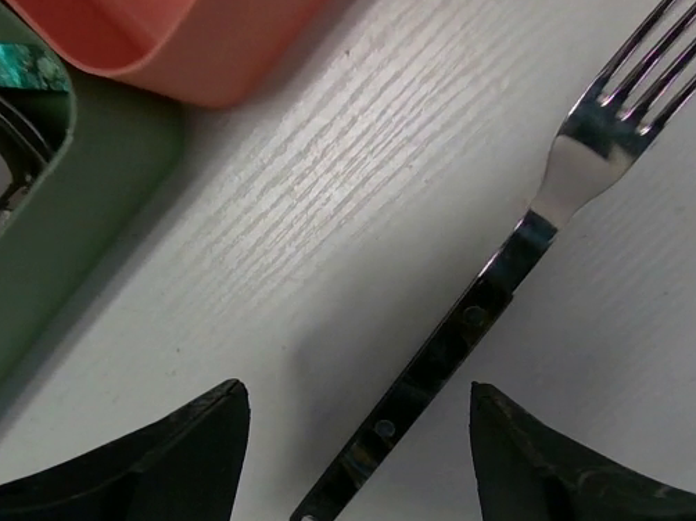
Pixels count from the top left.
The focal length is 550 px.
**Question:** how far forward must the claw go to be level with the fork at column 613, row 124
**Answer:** 63 mm forward.

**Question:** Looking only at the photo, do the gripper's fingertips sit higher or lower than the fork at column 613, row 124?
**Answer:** In the photo, the gripper's fingertips appear lower than the fork at column 613, row 124.

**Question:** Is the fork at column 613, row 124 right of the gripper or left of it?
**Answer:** My answer: right.

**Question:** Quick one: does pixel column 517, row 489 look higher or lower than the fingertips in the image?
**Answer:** In the image, pixel column 517, row 489 appears lower than the fingertips.

